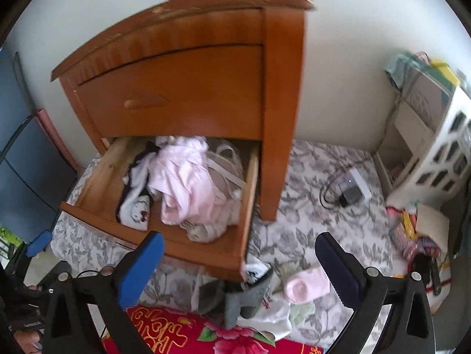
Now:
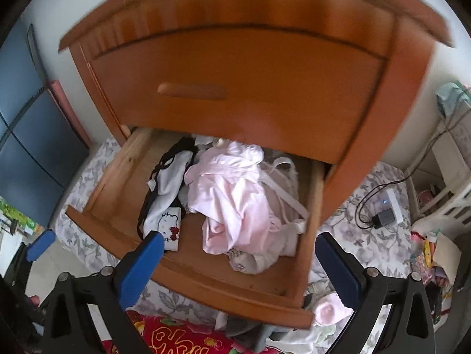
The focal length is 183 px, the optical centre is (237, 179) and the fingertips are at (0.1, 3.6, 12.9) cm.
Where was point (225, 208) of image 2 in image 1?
[174, 184]
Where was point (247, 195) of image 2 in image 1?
[192, 174]
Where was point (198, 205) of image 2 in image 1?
[155, 185]
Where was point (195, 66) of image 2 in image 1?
[145, 84]
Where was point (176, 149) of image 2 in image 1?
[144, 152]
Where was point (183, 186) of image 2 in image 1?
[148, 177]
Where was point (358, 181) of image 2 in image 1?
[287, 151]
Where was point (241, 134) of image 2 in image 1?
[185, 129]
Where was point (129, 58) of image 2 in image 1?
[103, 84]
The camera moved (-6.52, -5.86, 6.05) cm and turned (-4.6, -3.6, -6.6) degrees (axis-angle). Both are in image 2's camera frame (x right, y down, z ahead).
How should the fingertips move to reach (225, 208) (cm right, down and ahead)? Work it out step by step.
In image 1: (174, 184)
Lens distortion: small
Without the rotation = (174, 184) rotated by (4.6, 3.6, 6.6) degrees = (187, 163)
Parallax in y = 163 − 208 = -45 px
Pixels from centre = 163 − 179 = -16 px
Depth = (focal length × move down − pixels from centre × move ahead) / parallax = (183 × (-5.86) − (-16) × 6.05) / (-45) = (-1072.38 − (-96.8)) / (-45) = -975.58 / (-45) = 21.7 cm
Right of the camera = (x − centre x) × depth / focal length = (225 − 237) × 21.7 / 183 = -1.4 cm
Down from the camera = (y − centre y) × depth / focal length = (208 − 179) × 21.7 / 183 = 3.4 cm
From the fingertips = (right, down, depth) − fingertips = (-1.4, 3.4, 21.7) − (0.1, 3.6, 12.9) = (-1.5, -0.2, 8.8) cm
Is that point where the fingertips would close? no
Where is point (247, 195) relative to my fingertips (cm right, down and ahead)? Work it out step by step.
In image 1: (192, 174)
Lens distortion: small
Without the rotation = (192, 174) rotated by (4.6, 3.6, 6.6) degrees = (205, 155)
Parallax in x = 205 − 247 = -42 px
Pixels from centre = 205 − 237 = -32 px
Depth = (focal length × move right − pixels from centre × move ahead) / parallax = (183 × (-6.52) − (-32) × 6.05) / (-42) = (-1193.16 − (-193.6)) / (-42) = -999.56 / (-42) = 23.8 cm
Right of the camera = (x − centre x) × depth / focal length = (247 − 237) × 23.8 / 183 = 1.3 cm
Down from the camera = (y − centre y) × depth / focal length = (195 − 179) × 23.8 / 183 = 2.1 cm
From the fingertips = (right, down, depth) − fingertips = (1.3, 2.1, 23.8) − (0.1, 3.6, 12.9) = (1.2, -1.5, 10.9) cm
Is that point where the fingertips would close? no
